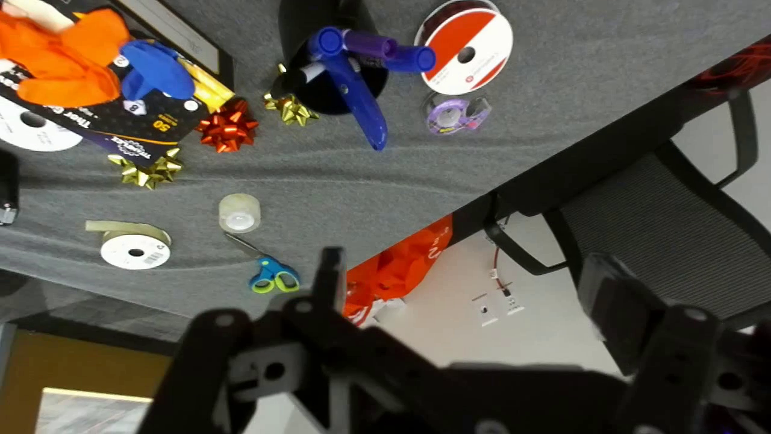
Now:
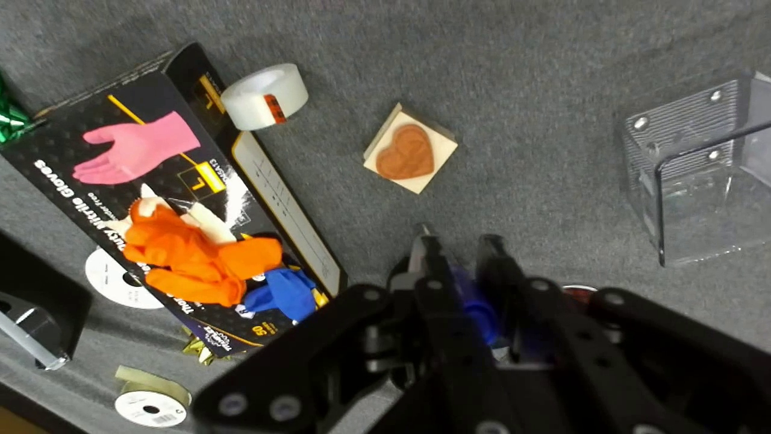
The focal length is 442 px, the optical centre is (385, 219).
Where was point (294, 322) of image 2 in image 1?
[186, 105]
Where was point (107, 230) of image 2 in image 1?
out of view
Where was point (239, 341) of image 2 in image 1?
[152, 144]
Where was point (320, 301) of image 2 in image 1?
[196, 73]
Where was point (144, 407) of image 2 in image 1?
[129, 252]
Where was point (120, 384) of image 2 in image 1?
[99, 239]
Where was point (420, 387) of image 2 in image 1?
on the gripper
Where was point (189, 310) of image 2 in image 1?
[86, 123]
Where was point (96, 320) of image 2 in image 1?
[34, 179]
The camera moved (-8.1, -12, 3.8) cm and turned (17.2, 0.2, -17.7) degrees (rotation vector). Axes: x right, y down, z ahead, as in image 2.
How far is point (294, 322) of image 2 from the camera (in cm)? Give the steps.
In image 1: (186, 105)
Lens distortion: small
With the camera's turn undone = (186, 105) rotated by (-17.2, -0.2, 17.7) degrees = (216, 186)
Parallax in y = 186 - 322 = -136 px
Pixels from centre = 186 - 219 = -33 px
Depth = (focal length · move down - pixels from centre · move ahead) / parallax = (442 · (-12) - (-33) · 3.8) / (-136) = (-5304 - (-125.4)) / (-136) = -5178.6 / (-136) = 38.1 cm
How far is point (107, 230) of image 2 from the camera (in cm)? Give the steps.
In image 1: out of view, so can't triangulate
Depth by eye ≈ 32.0 cm
